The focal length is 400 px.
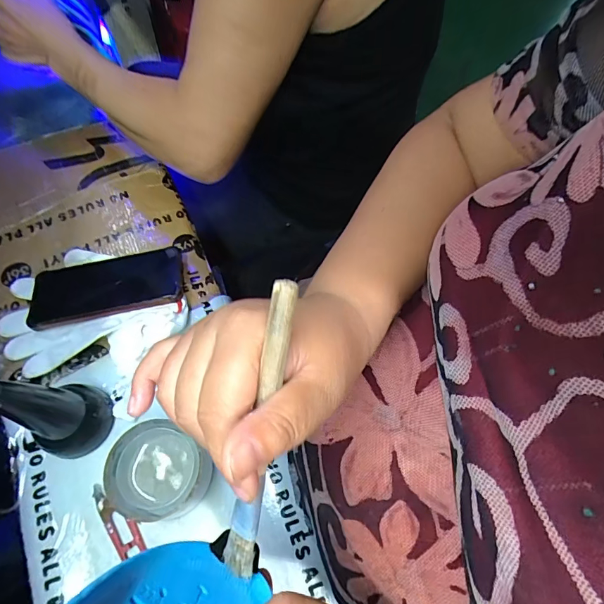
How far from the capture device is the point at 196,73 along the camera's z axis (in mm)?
442

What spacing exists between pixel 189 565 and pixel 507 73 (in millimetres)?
346

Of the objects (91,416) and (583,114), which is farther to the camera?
(91,416)

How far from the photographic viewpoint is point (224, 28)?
0.432m

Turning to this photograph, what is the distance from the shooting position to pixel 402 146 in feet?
1.056

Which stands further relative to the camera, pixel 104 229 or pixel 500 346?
pixel 104 229

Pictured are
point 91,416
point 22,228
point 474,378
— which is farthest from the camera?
point 22,228

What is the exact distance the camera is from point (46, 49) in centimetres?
48.9

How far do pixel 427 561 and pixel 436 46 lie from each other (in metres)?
0.608

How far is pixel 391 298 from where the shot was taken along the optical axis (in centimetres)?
23.7

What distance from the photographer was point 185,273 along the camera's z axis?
49.5 cm

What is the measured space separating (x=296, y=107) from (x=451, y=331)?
1.653ft

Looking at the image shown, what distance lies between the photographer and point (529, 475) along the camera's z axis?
15.3cm

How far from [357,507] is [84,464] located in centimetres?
28.4

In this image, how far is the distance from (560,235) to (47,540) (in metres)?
0.458

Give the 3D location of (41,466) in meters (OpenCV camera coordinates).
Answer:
(-0.252, 0.159, 0.385)

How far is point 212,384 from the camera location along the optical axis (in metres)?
0.168

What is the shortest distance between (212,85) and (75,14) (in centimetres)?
32.4

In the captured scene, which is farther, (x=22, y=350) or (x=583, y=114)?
(x=22, y=350)

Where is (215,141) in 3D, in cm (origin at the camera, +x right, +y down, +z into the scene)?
(-9.6, -18.0, 44.4)

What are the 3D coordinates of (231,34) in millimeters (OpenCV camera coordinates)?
(-77, -292, 435)

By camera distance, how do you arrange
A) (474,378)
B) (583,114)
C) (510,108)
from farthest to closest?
1. (510,108)
2. (583,114)
3. (474,378)

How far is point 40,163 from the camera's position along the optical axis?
1.891 feet
